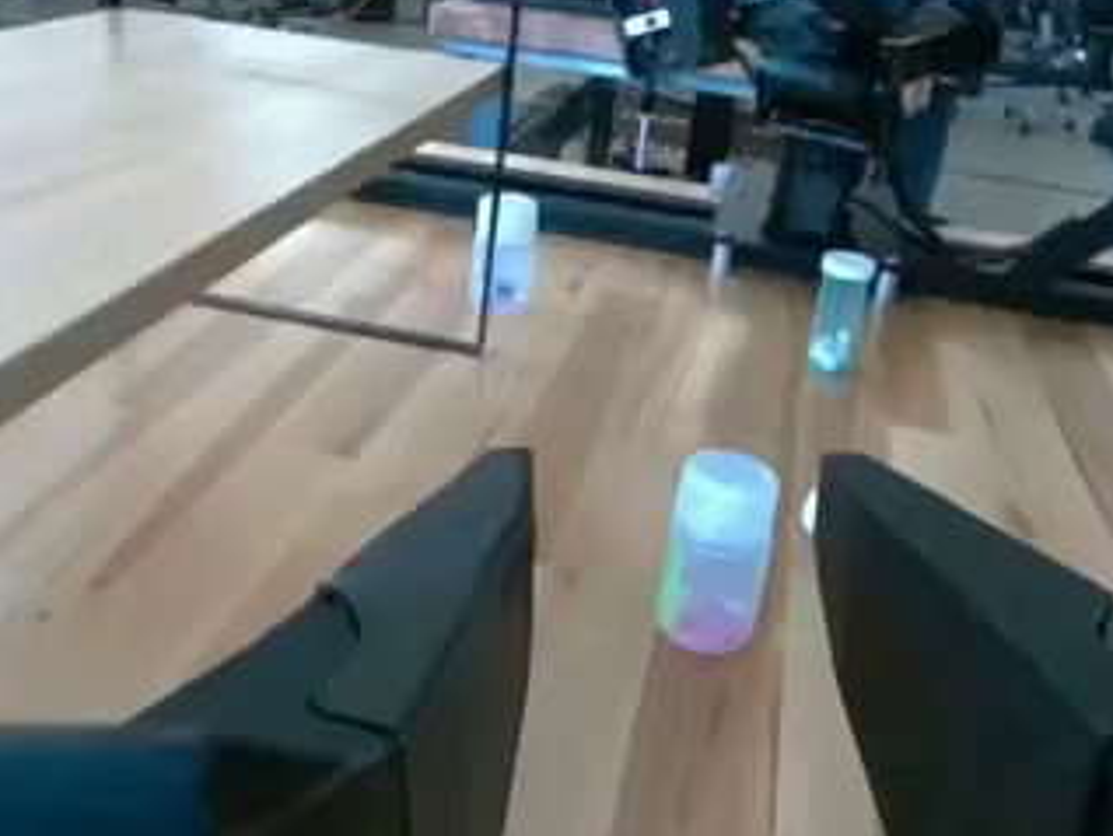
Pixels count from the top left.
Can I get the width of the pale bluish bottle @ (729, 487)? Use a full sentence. From the image, the width of the pale bluish bottle @ (729, 487) is estimated at 3.1 centimeters.
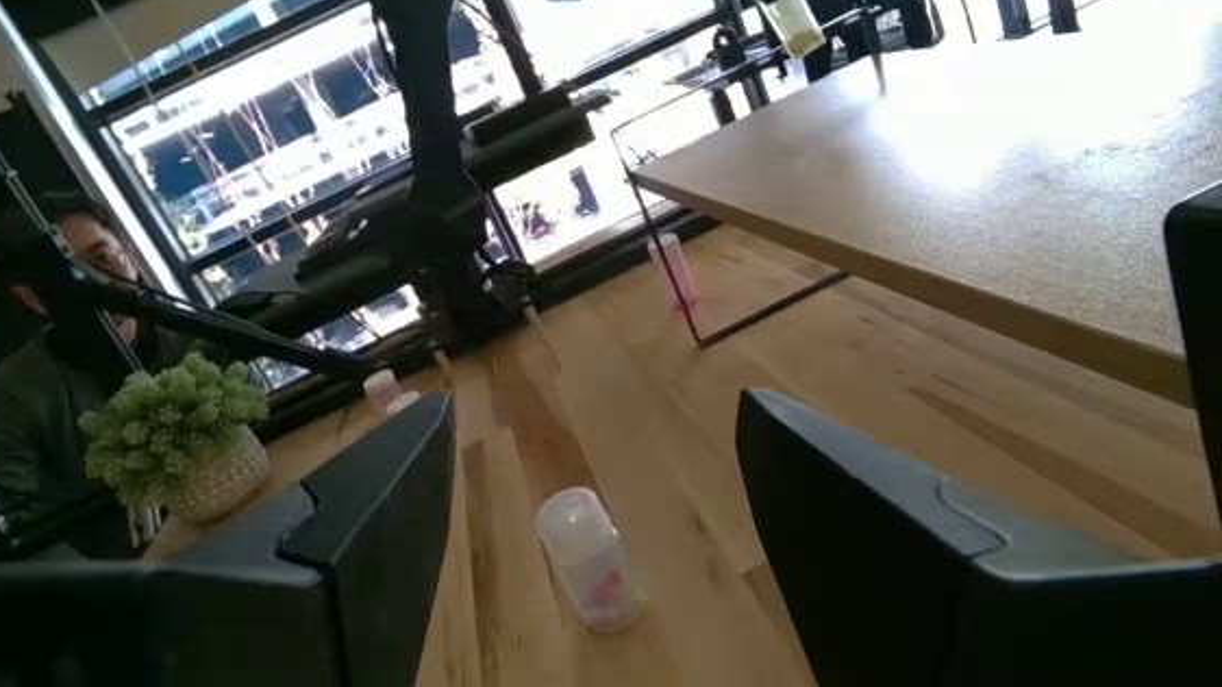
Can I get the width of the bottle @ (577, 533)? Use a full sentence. From the image, the width of the bottle @ (577, 533) is estimated at 3.0 centimeters.
